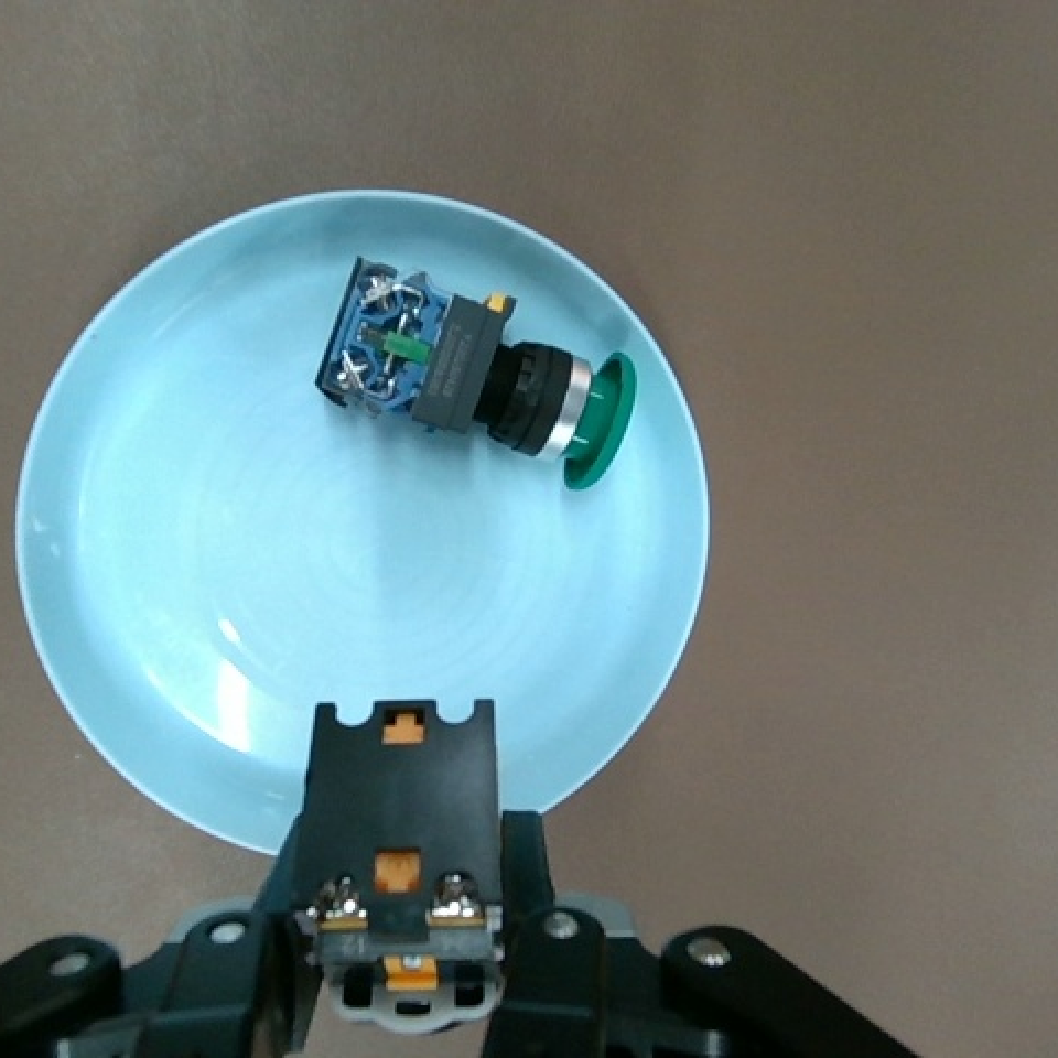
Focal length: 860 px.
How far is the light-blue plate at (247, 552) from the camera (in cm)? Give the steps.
Physical size ≈ 18.1 cm
Edges: (19, 565), (698, 459)
Size in the image = √((698 - 19)² + (565 - 459)²) = 687 px
Distance from the camera = focal length × physical size / size in the image = 860 × 18.1 / 687 = 22.7 cm
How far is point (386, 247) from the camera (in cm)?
22.1
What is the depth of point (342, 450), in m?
0.237
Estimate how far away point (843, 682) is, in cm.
28.6
